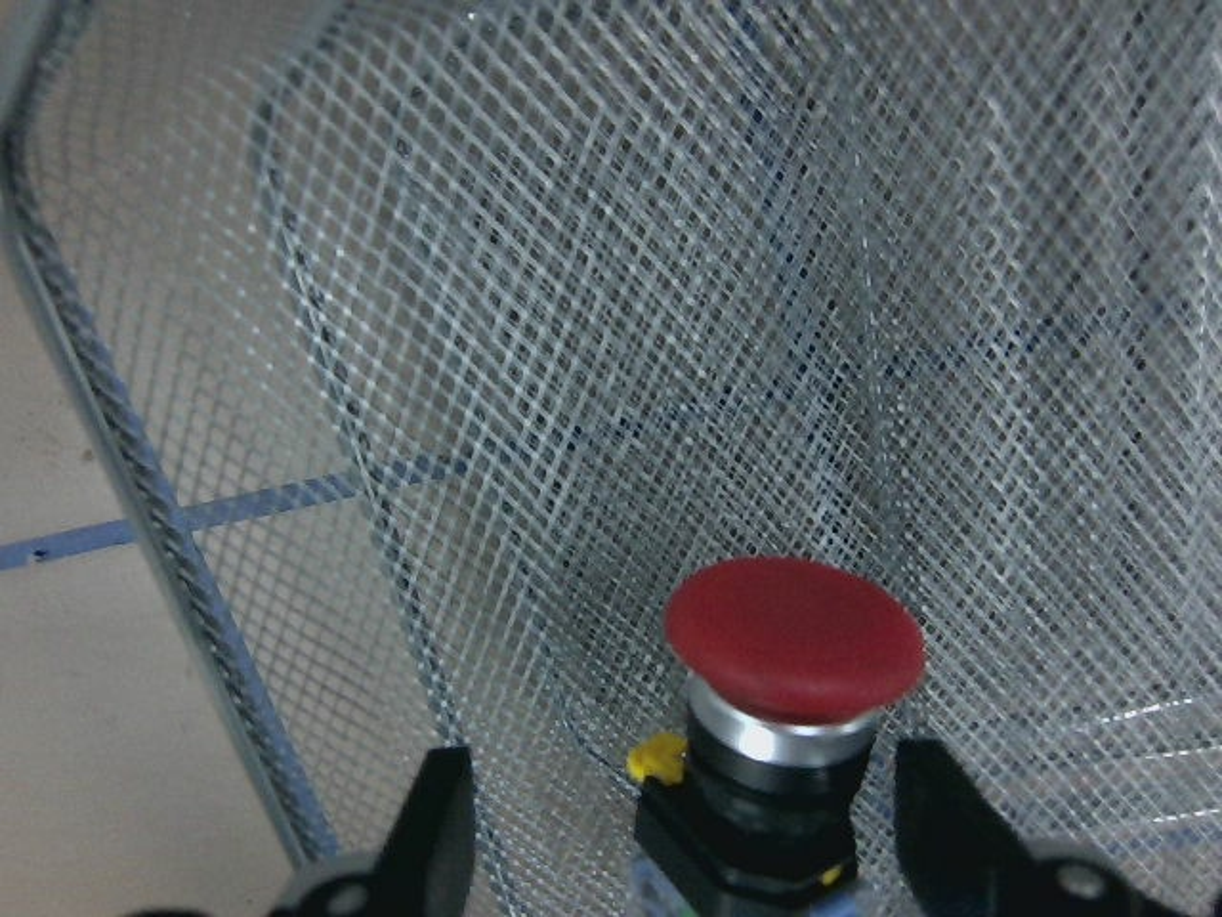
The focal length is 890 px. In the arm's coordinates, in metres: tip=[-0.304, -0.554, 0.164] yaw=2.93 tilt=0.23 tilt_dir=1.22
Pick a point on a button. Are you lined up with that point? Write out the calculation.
Button: pixel (795, 648)
Where the gripper would land: (673, 655)
Offset right in the picture ≈ 0.025 m
Offset up in the picture ≈ 0.005 m
Picture right, in the arm's axes = (cos(yaw), sin(yaw)) = (cos(2.93), sin(2.93)) = (-0.978, 0.210)
Picture up, in the arm's axes = (-sin(yaw), cos(yaw)) = (-0.210, -0.978)
Move = offset right × picture right + offset up × picture up = 0.025 × (-0.978, 0.210) + 0.005 × (-0.210, -0.978) = (-0.025, 0.000) m
Goal = tip + move = (-0.304, -0.554) + (-0.025, 0.000) = (-0.329, -0.554) m
Distance to move = √((-0.025)² + 0.000²) = 0.025 m
Lined up (within 0.02 m)? 0.025 ≥ 0.02, so no
